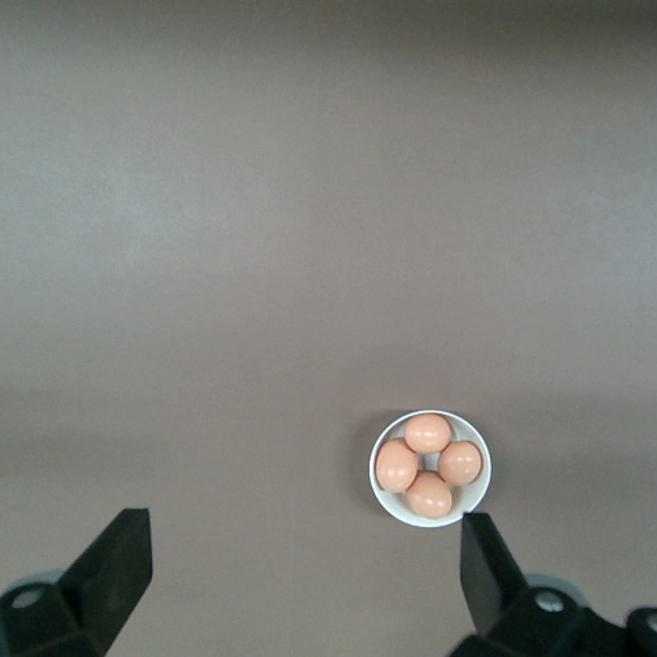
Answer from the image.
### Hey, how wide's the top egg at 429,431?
From the image, the width of the top egg at 429,431 is estimated at 46 mm.

